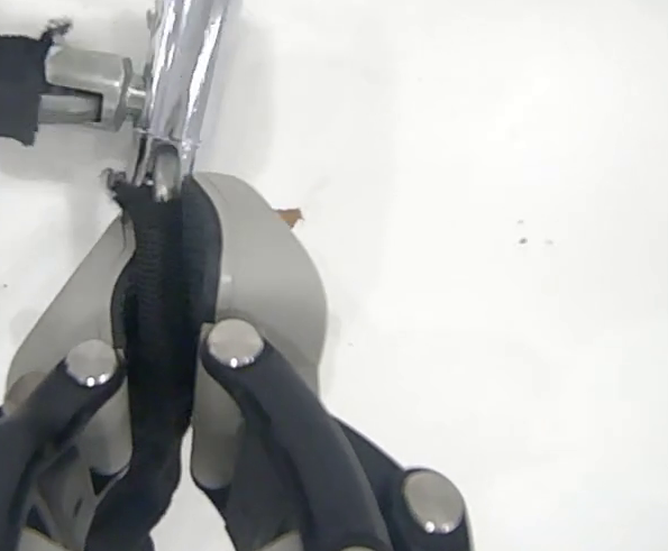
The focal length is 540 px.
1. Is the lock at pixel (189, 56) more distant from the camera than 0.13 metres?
no
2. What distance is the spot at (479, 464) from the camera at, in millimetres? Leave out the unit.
179
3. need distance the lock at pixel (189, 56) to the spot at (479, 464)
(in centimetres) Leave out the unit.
14.4
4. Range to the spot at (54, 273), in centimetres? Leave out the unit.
12.5
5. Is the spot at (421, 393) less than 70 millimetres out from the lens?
no
